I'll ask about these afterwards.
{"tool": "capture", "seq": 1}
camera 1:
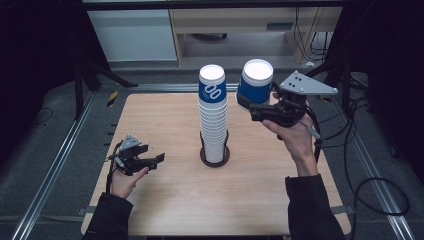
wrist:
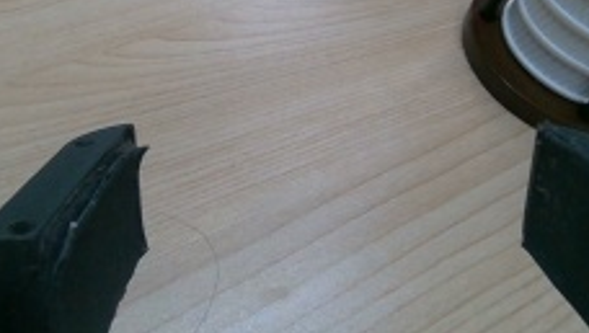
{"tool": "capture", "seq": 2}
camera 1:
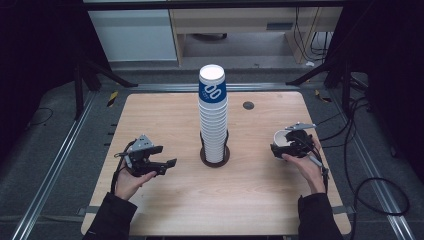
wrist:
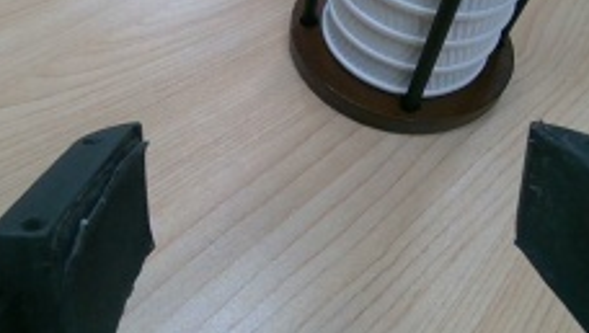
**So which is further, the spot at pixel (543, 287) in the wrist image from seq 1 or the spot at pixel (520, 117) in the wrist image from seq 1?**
spot at pixel (520, 117) in the wrist image from seq 1

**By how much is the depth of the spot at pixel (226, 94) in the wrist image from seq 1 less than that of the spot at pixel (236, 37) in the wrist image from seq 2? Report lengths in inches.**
1.6

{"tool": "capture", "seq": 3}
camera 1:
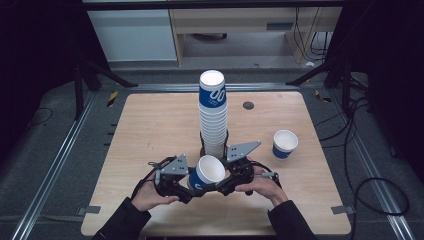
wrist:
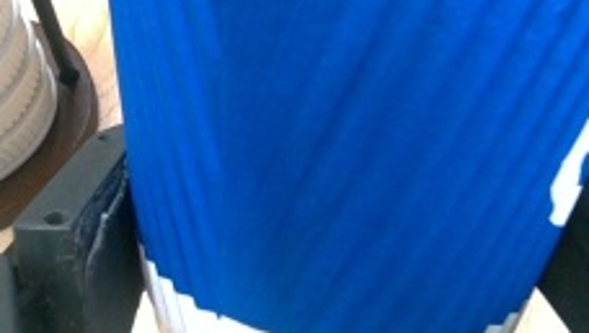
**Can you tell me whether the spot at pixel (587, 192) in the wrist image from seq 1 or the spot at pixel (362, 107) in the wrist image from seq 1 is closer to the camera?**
spot at pixel (587, 192) in the wrist image from seq 1

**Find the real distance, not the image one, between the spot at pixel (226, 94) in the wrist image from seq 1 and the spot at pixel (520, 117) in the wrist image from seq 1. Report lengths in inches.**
5.0

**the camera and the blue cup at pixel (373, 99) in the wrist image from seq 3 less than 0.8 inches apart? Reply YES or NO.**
NO

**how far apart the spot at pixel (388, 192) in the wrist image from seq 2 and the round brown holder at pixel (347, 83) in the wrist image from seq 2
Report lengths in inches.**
2.0

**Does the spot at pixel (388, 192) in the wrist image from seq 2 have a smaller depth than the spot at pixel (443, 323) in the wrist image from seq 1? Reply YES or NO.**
NO

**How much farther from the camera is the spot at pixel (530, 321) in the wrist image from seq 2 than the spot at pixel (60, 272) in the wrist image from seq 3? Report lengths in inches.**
5.6

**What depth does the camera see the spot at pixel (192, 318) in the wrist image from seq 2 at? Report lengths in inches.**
7.7

